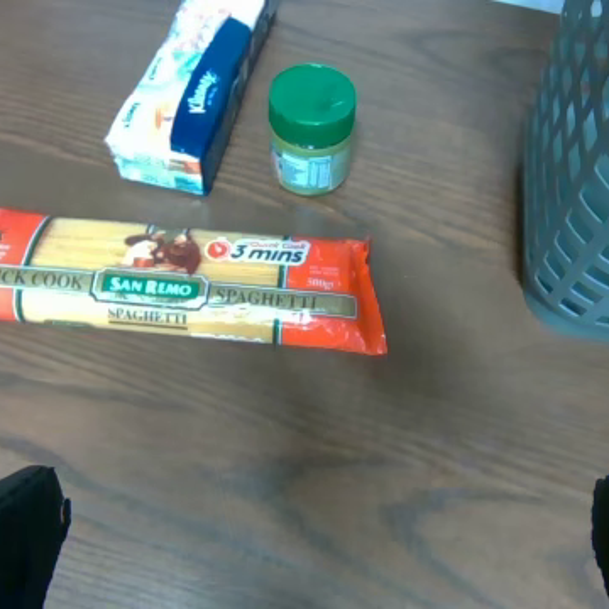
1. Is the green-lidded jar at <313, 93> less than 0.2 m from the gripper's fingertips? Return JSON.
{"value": false}
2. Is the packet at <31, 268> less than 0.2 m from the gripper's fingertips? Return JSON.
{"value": false}
